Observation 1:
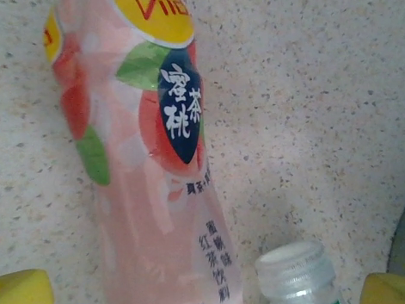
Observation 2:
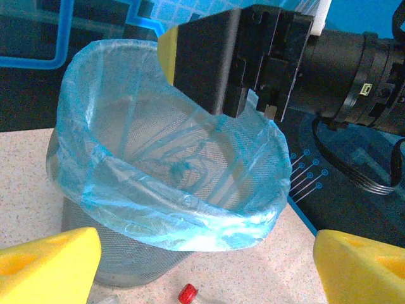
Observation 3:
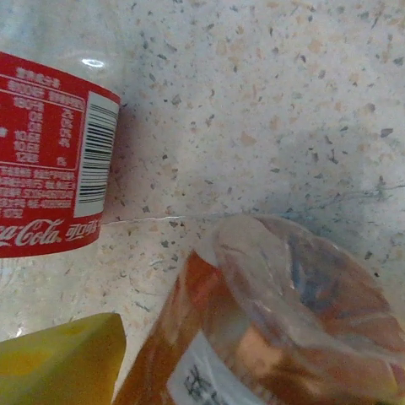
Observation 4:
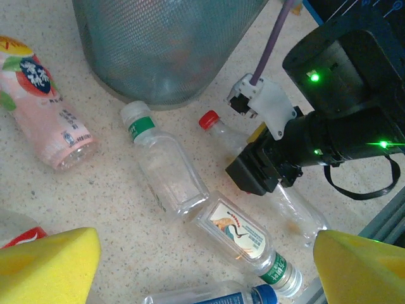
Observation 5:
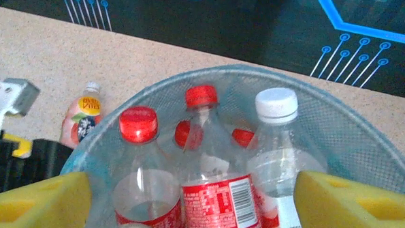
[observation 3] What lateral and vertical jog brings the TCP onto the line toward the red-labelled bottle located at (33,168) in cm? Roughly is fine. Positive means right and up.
-5, +5

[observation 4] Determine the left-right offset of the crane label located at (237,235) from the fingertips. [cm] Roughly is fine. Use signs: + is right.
+4

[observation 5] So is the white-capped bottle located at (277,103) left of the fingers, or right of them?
right

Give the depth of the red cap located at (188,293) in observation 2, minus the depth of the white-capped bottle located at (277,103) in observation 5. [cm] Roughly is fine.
18

